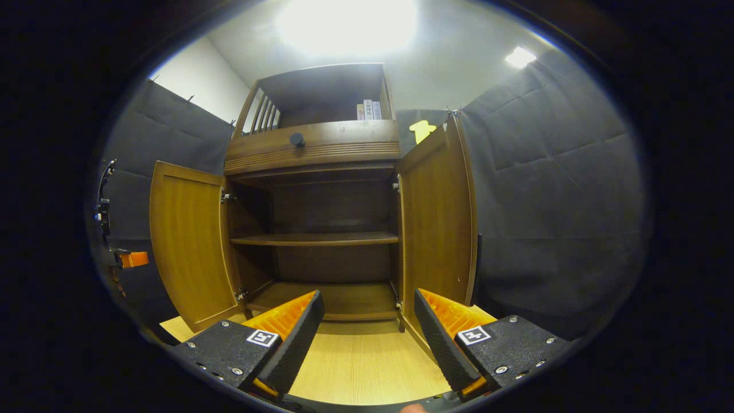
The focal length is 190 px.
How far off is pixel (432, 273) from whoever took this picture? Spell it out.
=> Thirty-two centimetres.
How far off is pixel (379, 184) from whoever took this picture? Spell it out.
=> Seventy-nine centimetres.
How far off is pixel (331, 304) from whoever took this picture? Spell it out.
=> Fifty-six centimetres.
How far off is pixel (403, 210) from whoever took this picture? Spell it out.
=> Forty-seven centimetres.
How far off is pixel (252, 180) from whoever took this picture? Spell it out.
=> Fifty-one centimetres.
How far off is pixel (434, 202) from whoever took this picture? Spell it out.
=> Thirty centimetres.
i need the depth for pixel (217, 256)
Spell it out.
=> Thirty-nine centimetres.
